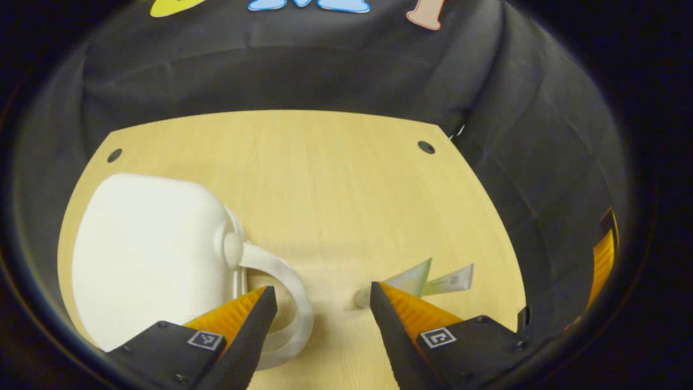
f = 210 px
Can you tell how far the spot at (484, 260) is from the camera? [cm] roughly 37.2 cm
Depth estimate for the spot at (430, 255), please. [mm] roughly 339 mm
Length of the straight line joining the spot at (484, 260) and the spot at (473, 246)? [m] roughly 0.057 m
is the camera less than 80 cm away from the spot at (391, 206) yes
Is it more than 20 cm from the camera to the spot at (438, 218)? yes
